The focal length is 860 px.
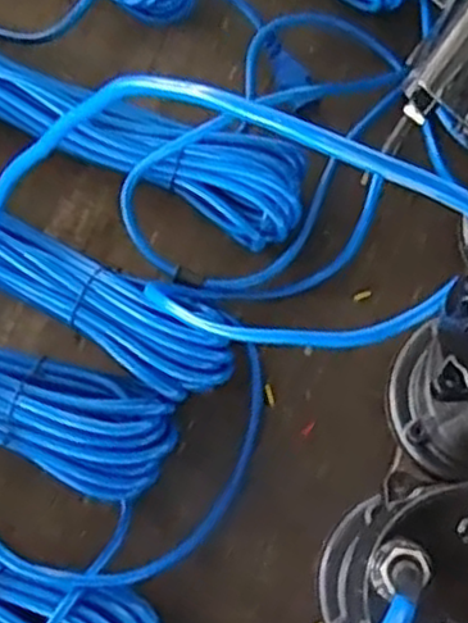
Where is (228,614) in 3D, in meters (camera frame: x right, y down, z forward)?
(-0.003, 0.199, 0.556)

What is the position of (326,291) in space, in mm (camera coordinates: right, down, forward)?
(67, -14, 612)

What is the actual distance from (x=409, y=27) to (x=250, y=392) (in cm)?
31.4

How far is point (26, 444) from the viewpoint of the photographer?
54.7 centimetres

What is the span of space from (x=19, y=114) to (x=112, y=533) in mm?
304

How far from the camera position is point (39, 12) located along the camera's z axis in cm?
71.6

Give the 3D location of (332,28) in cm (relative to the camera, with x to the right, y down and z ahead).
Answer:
(7.6, -21.5, 65.6)

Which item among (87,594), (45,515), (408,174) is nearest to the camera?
(408,174)

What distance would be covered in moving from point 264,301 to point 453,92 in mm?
190

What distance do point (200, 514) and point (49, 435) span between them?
0.11 metres

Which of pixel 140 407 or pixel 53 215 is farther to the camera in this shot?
pixel 53 215

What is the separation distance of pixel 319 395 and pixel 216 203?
15.1 centimetres

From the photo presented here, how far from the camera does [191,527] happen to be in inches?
22.28

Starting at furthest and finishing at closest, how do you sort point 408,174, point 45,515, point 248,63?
point 248,63
point 45,515
point 408,174

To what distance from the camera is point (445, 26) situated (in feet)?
1.66

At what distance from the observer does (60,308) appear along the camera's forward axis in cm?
58.7

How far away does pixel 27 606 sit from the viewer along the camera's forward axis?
1.701ft

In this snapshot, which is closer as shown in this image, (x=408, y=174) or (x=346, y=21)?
(x=408, y=174)

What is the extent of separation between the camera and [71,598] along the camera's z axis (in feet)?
1.70

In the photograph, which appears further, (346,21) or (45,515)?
(346,21)

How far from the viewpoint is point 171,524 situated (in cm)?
56.7

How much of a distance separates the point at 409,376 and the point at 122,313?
191 mm

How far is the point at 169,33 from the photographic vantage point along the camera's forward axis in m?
0.68
